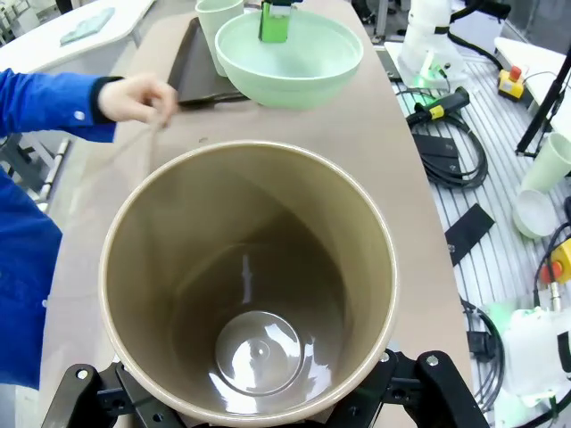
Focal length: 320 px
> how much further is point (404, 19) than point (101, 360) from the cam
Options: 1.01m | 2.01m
2.01m
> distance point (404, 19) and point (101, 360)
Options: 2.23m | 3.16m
3.16m
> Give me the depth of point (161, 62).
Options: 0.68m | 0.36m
0.68m
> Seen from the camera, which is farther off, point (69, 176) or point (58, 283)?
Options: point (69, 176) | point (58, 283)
point (69, 176)
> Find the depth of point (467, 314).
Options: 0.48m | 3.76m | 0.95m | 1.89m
0.48m
